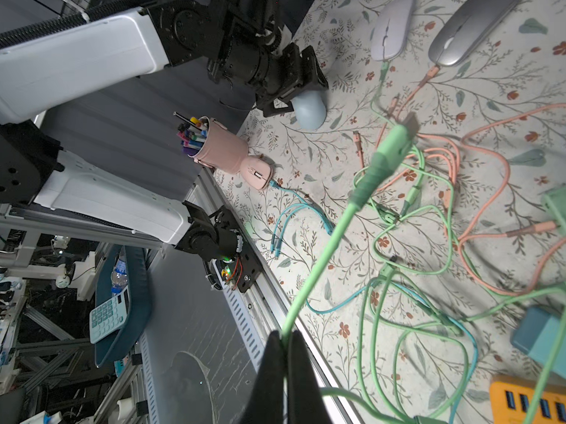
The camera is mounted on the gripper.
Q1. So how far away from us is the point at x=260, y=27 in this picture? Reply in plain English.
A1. The distance from the camera to the point at x=260, y=27 is 12.7 inches.

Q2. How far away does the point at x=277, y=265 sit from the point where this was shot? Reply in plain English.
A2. In camera coordinates, the point at x=277, y=265 has a depth of 19.0 inches.

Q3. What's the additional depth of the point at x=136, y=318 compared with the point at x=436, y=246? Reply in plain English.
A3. Measured from the camera, the point at x=136, y=318 sits behind the point at x=436, y=246 by 16.5 inches.

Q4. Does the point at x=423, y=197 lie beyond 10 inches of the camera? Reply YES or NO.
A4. YES.

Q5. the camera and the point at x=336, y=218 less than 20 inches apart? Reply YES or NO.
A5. YES.

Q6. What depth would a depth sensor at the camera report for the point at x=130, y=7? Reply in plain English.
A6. The range from the camera to the point at x=130, y=7 is 10.1 inches.

